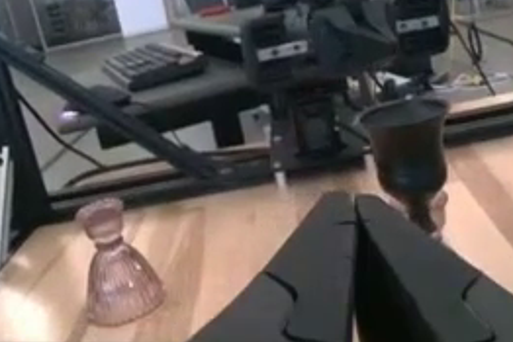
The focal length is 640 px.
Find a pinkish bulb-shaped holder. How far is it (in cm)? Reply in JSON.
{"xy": [124, 284], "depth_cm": 52.4}
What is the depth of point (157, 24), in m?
4.492
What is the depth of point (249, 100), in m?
1.090
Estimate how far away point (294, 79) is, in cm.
55.3
